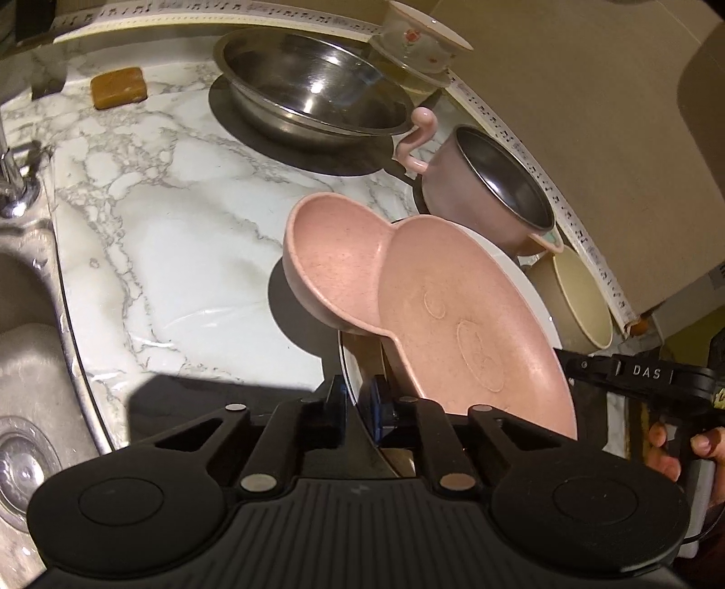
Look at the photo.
Q: Tell me how far it is between pixel (112, 93) and pixel (391, 47).
[A] 286 mm
[B] 562 mm
A: A
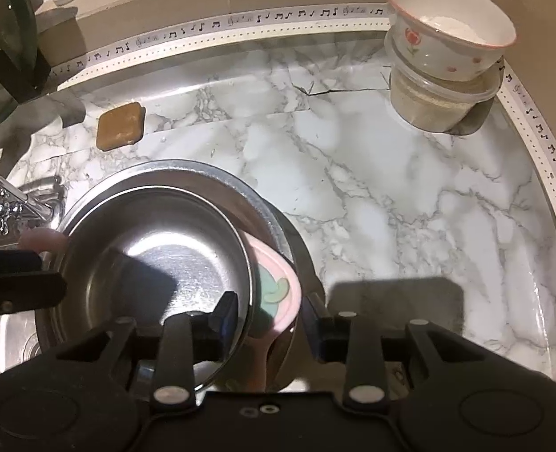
Q: Tell me how far it is between pixel (60, 381) and pixel (94, 93).
[A] 353 mm
[B] 209 mm
[C] 596 mm
A: A
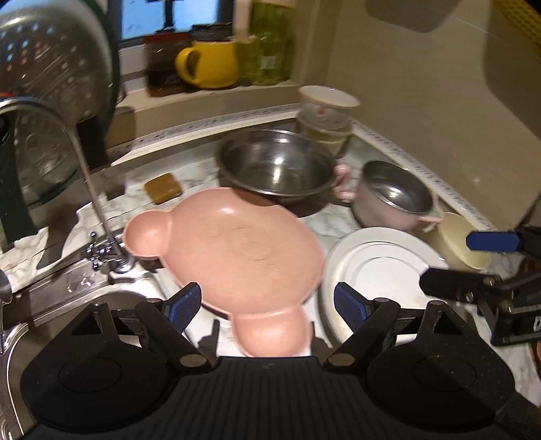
Q: Tell me how far it is between pixel (357, 24) and pixel (432, 123).
[A] 456 mm
[B] 246 mm
A: B
